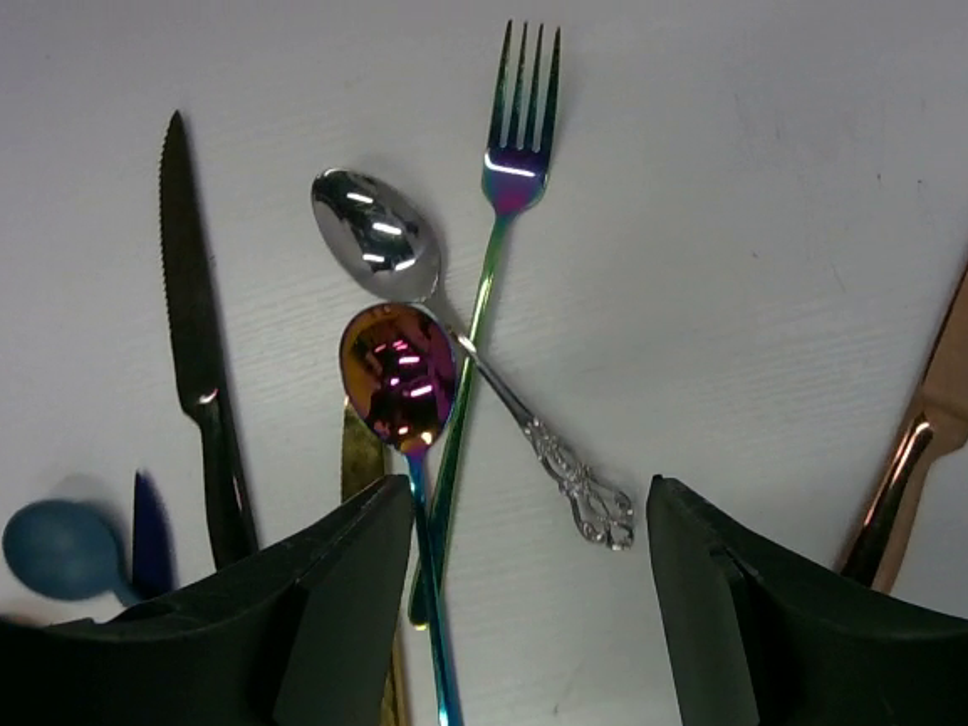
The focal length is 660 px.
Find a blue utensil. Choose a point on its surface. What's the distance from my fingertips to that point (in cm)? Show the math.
Where the fingertips would meet: at (526, 492), depth ≈ 14.9 cm
Blue utensil: at (59, 545), depth ≈ 24.8 cm
Forward = object depth − fingertip depth = 24.8 − 14.9 = 9.9 cm
Right of the fingertips ≈ -17.7 cm
Down from the fingertips ≈ 3.5 cm
Total distance = √(forward² + right² + down²) = √(9.9² + (-17.7)² + 3.5²) = 20.6 cm
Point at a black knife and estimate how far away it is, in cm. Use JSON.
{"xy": [187, 267], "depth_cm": 25.1}
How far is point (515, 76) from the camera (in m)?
0.232
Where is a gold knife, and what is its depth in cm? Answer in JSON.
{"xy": [943, 409], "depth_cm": 20.6}
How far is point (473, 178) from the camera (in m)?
0.234
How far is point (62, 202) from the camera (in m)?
0.264
